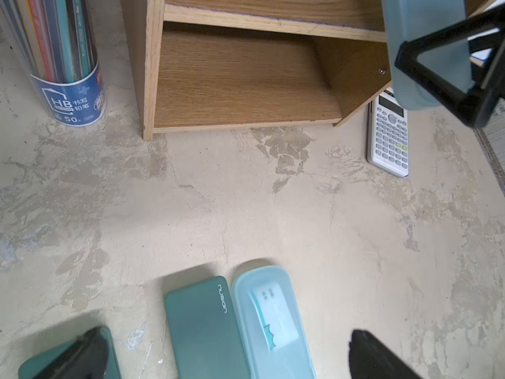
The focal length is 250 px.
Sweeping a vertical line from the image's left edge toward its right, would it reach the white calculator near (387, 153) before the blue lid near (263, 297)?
No
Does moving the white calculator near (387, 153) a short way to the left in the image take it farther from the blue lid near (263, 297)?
No
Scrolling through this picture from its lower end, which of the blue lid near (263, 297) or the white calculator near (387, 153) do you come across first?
The blue lid
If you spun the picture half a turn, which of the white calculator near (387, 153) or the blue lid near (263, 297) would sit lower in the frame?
The white calculator
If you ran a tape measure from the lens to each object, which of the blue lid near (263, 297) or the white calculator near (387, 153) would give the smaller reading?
The blue lid
